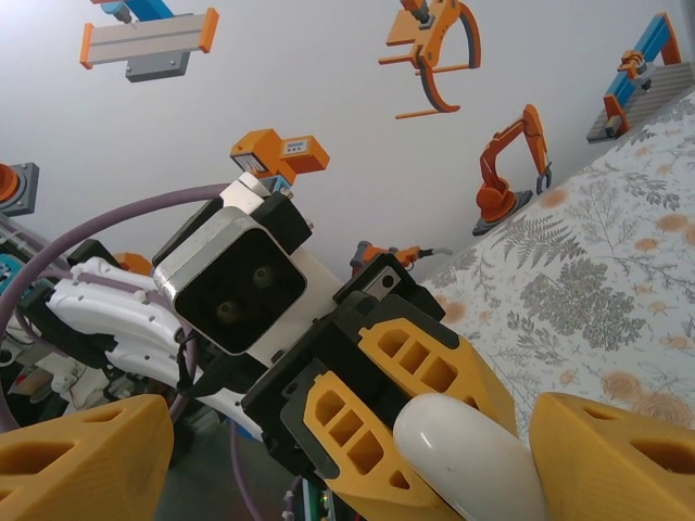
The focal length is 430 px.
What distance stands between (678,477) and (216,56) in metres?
0.641

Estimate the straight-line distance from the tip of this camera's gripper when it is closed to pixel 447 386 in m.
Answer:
0.062

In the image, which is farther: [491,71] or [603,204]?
[491,71]

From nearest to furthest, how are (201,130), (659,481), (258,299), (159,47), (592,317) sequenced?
1. (659,481)
2. (258,299)
3. (592,317)
4. (159,47)
5. (201,130)

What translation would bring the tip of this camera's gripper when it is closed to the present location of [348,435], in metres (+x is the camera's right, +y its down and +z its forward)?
(-0.001, 0.026, 0.053)

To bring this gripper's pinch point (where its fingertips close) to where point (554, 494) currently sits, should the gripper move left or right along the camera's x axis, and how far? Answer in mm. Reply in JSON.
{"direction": "right", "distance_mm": 41}

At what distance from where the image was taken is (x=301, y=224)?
172mm

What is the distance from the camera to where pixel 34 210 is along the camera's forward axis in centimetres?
62.6

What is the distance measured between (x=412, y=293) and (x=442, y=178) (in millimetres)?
550

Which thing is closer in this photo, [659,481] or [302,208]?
[659,481]

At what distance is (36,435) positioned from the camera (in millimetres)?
72

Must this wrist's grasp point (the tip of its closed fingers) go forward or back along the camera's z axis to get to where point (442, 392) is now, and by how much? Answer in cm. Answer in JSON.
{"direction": "forward", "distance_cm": 5.0}

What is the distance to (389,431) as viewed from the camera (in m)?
0.137

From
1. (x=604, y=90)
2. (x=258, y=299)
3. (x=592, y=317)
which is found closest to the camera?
(x=258, y=299)

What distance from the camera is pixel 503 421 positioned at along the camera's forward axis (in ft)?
0.412

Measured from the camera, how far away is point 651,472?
6.1 centimetres

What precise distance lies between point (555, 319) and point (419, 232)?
0.303 metres

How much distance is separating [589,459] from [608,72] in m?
0.790

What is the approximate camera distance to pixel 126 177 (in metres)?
0.628

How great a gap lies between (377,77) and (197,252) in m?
0.551

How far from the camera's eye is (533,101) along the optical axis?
0.683 metres

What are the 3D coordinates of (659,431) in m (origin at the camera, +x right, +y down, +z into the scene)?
(0.053, 0.029, 0.073)

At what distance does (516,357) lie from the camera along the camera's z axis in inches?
19.87

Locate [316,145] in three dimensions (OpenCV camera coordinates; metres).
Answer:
(-0.049, -0.174, 0.656)

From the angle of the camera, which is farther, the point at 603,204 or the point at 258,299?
the point at 603,204

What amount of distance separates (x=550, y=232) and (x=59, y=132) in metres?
0.705

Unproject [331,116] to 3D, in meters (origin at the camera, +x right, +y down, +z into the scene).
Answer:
(-0.025, -0.214, 0.640)
